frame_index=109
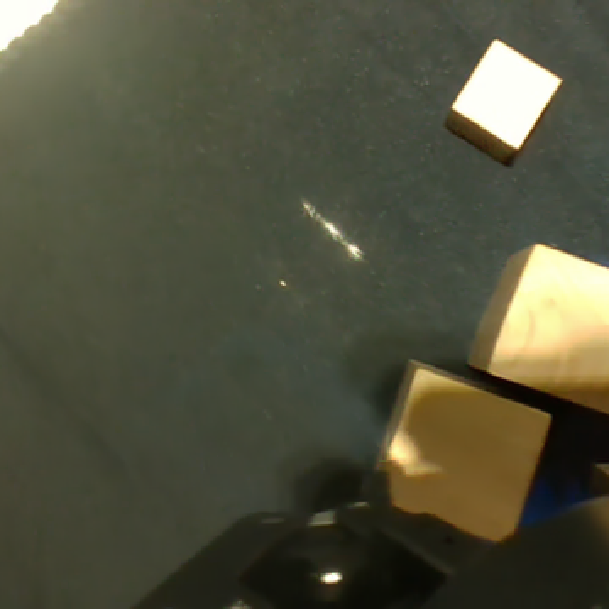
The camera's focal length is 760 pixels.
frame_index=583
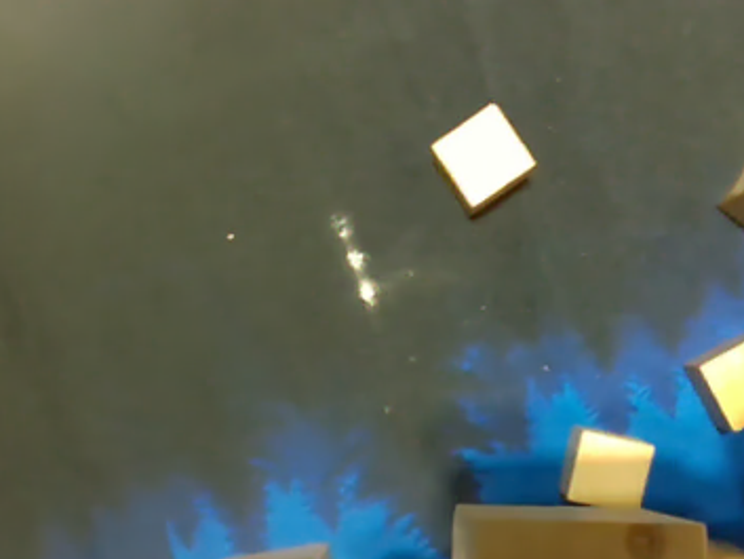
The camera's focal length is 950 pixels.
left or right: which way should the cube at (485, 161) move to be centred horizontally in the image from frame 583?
left
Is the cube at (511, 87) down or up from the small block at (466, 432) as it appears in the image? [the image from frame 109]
up
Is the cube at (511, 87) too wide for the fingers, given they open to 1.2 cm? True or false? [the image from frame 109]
true
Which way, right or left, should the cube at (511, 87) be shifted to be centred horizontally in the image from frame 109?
left
